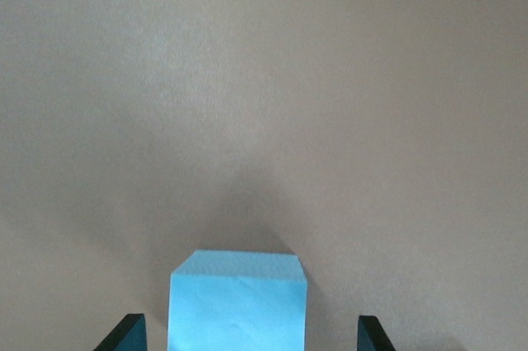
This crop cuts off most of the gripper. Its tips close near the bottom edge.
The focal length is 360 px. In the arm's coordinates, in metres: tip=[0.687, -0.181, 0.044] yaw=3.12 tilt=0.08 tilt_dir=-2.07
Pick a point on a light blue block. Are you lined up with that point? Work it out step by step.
Light blue block: at (237, 310)
Going straight down, the gripper lands at: (251, 338)
Offset right in the image: about -0.005 m
Offset up in the image: about 0.016 m
Image right, in the arm's axes = (cos(yaw), sin(yaw)) = (cos(3.12), sin(3.12)) = (-1.000, 0.022)
Image up, in the arm's axes = (-sin(yaw), cos(yaw)) = (-0.022, -1.000)
Move = offset right * image right + offset up * image up = -0.005 * (-1.000, 0.022) + 0.016 * (-0.022, -1.000) = (0.005, -0.016) m
Goal = tip + move = (0.687, -0.181) + (0.005, -0.016) = (0.692, -0.197) m
Distance to move = sqrt(0.005^2 + (-0.016)^2) = 0.017 m
Lined up (within 0.02 m)? 0.017 < 0.02, so yes
